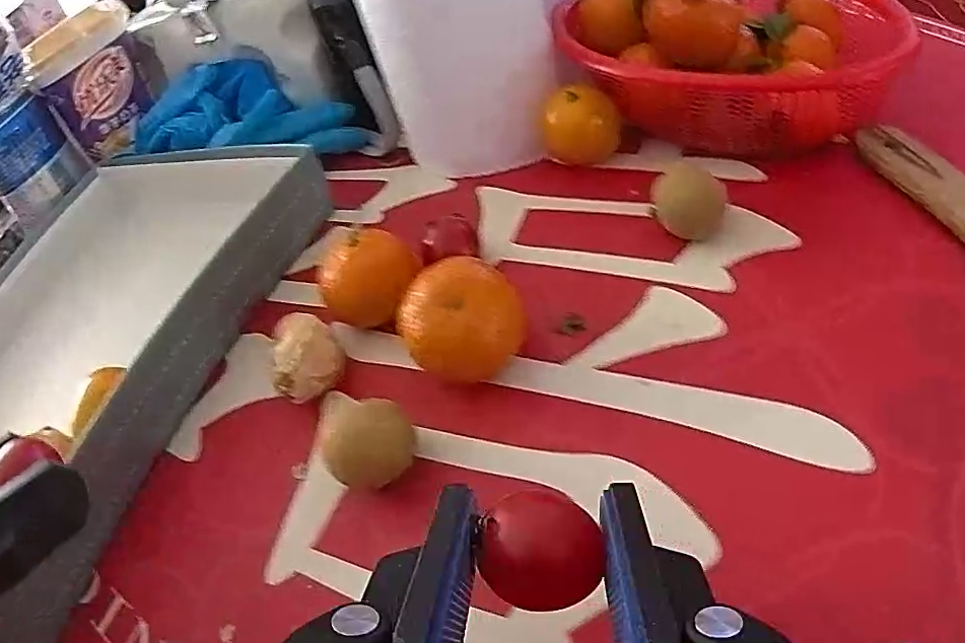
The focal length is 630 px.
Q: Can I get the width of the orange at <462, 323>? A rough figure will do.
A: About 37 millimeters.
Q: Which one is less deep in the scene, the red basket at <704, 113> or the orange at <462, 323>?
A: The orange.
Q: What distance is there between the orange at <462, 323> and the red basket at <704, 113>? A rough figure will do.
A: About 126 millimeters.
